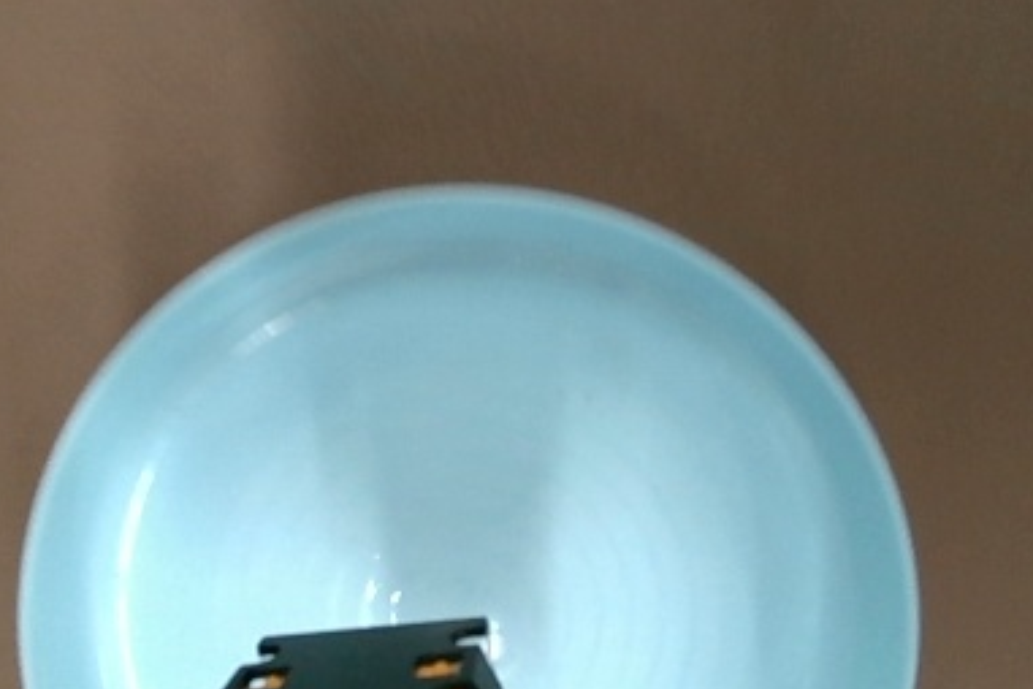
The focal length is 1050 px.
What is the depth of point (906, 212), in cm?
22.8
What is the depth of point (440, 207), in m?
0.213
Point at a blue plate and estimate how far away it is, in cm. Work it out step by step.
Pixel: (440, 400)
Edge pixels: (47, 470), (912, 565)
Size in the image = sqrt((912 - 47)^2 + (565 - 470)^2) = 870 px
Real size: about 17.8 cm
Distance = focal length * real size / size in the image = 1050 * 17.8 / 870 = 21.5 cm
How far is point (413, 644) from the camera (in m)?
0.145
